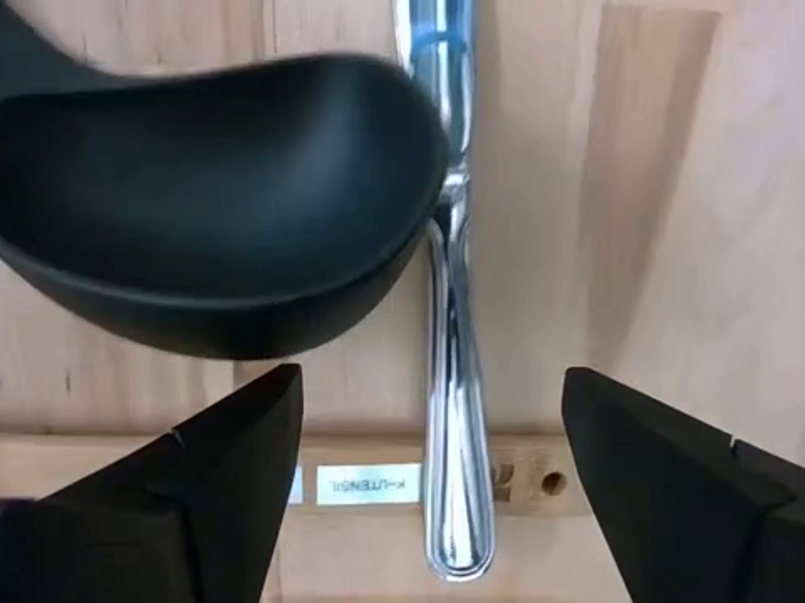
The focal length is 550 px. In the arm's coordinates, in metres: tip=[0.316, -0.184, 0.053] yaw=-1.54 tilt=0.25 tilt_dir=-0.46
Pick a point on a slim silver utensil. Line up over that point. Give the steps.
Slim silver utensil: pixel (446, 536)
Where the gripper would land: (404, 352)
Error right in the picture ≈ 0.011 m
Error up in the picture ≈ -0.053 m
Picture right, in the arm's axes = (cos(yaw), sin(yaw)) = (cos(-1.54), sin(-1.54)) = (0.031, -1.000)
Picture up, in the arm's axes = (-sin(yaw), cos(yaw)) = (1.000, 0.031)
Move = error right × picture right + error up × picture up = 0.011 × (0.031, -1.000) + (-0.053) × (1.000, 0.031) = (-0.053, -0.013) m
Target = tip + move = (0.316, -0.184) + (-0.053, -0.013) = (0.263, -0.197) m
Length of the move = √((-0.053)² + (-0.013)²) = 0.055 m
Lined up before the move (within 0.02 m)? 0.055 ≥ 0.02, so no
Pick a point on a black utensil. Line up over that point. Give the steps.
Black utensil: pixel (205, 203)
Where the gripper would land: (404, 352)
Error right in the picture ≈ -0.047 m
Error up in the picture ≈ 0.040 m
Picture right, in the arm's axes = (cos(yaw), sin(yaw)) = (cos(-1.54), sin(-1.54)) = (0.031, -1.000)
Picture up, in the arm's axes = (-sin(yaw), cos(yaw)) = (1.000, 0.031)
Move = error right × picture right + error up × picture up = -0.047 × (0.031, -1.000) + 0.040 × (1.000, 0.031) = (0.039, 0.048) m
Target = tip + move = (0.316, -0.184) + (0.039, 0.048) = (0.355, -0.136) m
Length of the move = √(0.039² + 0.048²) = 0.062 m
Lined up before the move (within 0.02 m)? 0.062 ≥ 0.02, so no
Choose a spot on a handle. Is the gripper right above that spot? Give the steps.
Handle: pixel (458, 496)
Where the gripper would land: (404, 352)
Error right in the picture ≈ 0.015 m
Error up in the picture ≈ -0.040 m
Picture right, in the arm's axes = (cos(yaw), sin(yaw)) = (cos(-1.54), sin(-1.54)) = (0.031, -1.000)
Picture up, in the arm's axes = (-sin(yaw), cos(yaw)) = (1.000, 0.031)
Move = error right × picture right + error up × picture up = 0.015 × (0.031, -1.000) + (-0.040) × (1.000, 0.031) = (-0.040, -0.016) m
Target = tip + move = (0.316, -0.184) + (-0.040, -0.016) = (0.276, -0.200) m
Length of the move = √((-0.040)² + (-0.016)²) = 0.043 m
Lined up (within 0.02 m)? 0.043 ≥ 0.02, so no
